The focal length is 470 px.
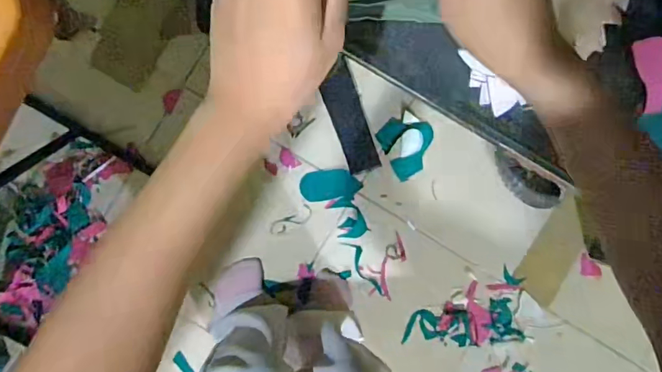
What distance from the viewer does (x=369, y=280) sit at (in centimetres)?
100.8

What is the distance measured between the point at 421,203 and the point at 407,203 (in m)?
0.030

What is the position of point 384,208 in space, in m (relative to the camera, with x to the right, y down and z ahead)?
(0.113, 0.048, 1.000)

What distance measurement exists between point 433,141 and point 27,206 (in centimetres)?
81.1

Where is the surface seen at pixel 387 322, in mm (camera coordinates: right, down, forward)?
(122, 297, 1020)

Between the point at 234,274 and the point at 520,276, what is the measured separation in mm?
630

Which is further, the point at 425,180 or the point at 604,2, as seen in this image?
the point at 425,180

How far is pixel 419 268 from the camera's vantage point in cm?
102.5

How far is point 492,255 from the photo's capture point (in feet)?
3.408

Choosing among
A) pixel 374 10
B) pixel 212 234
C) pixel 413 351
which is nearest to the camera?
pixel 212 234

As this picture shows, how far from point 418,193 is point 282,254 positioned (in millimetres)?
316

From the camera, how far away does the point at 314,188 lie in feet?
3.201

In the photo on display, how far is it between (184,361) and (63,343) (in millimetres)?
817

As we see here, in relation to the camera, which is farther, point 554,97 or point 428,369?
point 428,369

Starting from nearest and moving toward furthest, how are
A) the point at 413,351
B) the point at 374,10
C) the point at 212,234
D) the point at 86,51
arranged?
the point at 212,234 → the point at 374,10 → the point at 86,51 → the point at 413,351

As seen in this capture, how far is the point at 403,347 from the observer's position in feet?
3.392

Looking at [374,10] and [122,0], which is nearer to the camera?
[374,10]

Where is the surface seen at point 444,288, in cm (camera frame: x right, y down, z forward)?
(25.0, 22.7, 103.8)

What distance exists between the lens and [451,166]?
39.33 inches

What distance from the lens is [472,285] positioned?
1.055 meters

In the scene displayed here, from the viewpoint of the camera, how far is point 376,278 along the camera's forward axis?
3.316 ft

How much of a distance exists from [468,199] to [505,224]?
0.101 metres

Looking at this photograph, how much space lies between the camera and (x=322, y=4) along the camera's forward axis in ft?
0.813
